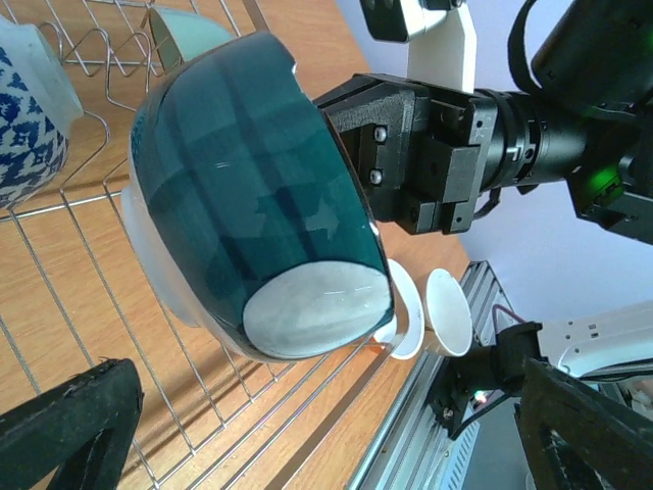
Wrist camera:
The camera is separated from the pale green bowl at pixel [189, 30] by twenty-seven centimetres.
Relative to the camera, the spot at pixel [415, 40] sits at a depth of twenty centimetres.
Measured from the camera, the spot at pixel [162, 314] is thirty-two centimetres away.
Seen from the camera, the spot at pixel [216, 63] lies at a depth of eleven centimetres.
Of the spot at pixel [437, 207] and the spot at pixel [325, 459], the shallower in depth is the spot at pixel [437, 207].
Of the pair the spot at pixel [553, 105] and the spot at pixel [471, 56], the one farther out is the spot at pixel [553, 105].
The actual distance between the pale green bowl at pixel [189, 30] and the spot at pixel [553, 105] is close to twenty-three centimetres.
